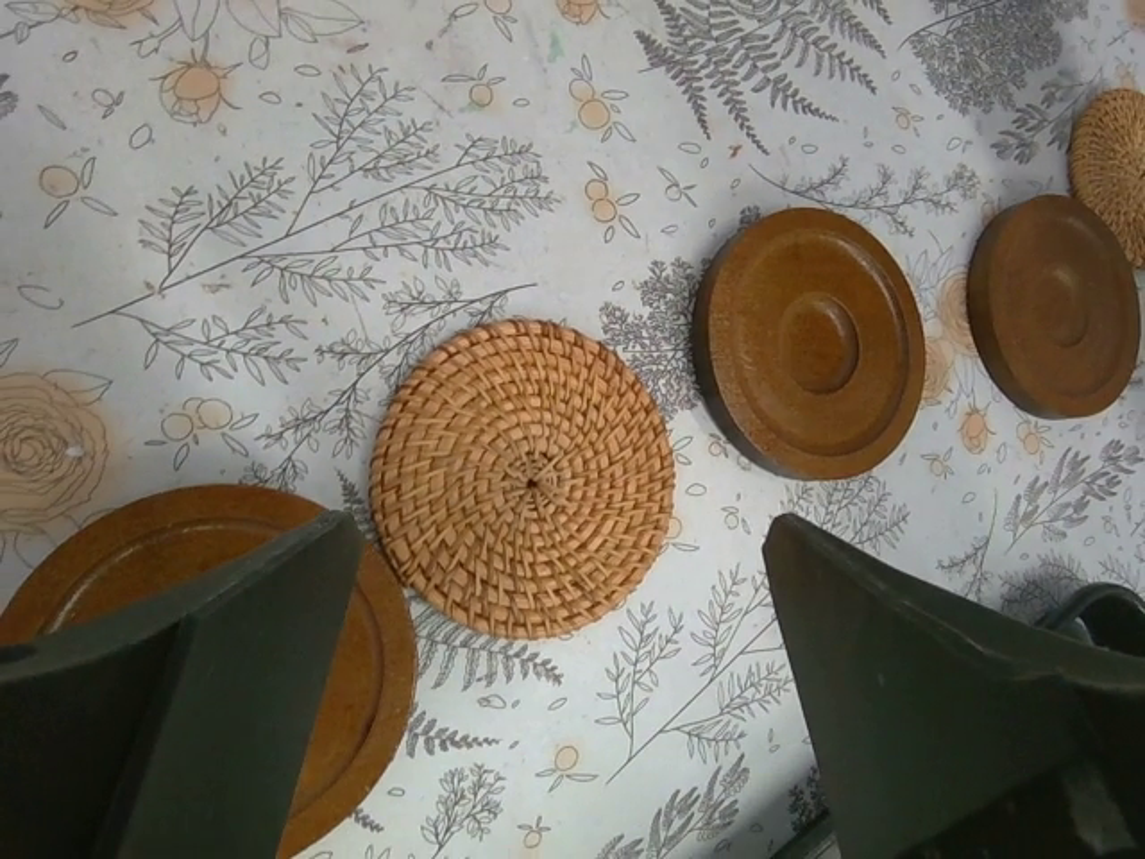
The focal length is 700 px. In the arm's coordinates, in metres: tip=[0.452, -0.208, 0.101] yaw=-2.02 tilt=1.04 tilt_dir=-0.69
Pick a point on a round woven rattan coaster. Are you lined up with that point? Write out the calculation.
Round woven rattan coaster: at (525, 478)
Spot straight below the gripper: (467, 524)
Gap right in the image ≈ 0.019 m
Gap up in the image ≈ 0.015 m
Image right, in the arm's axes = (cos(yaw), sin(yaw)) = (cos(-2.02), sin(-2.02)) = (-0.434, -0.901)
Image up, in the arm's axes = (-sin(yaw), cos(yaw)) = (0.901, -0.434)
Move = gap right × image right + gap up × image up = 0.019 × (-0.434, -0.901) + 0.015 × (0.901, -0.434) = (0.005, -0.024) m
Target = tip + move = (0.452, -0.208) + (0.005, -0.024) = (0.457, -0.232) m
Distance to move = √(0.005² + (-0.024)²) = 0.025 m
Lined up (within 0.02 m)? 0.025 ≥ 0.02, so no
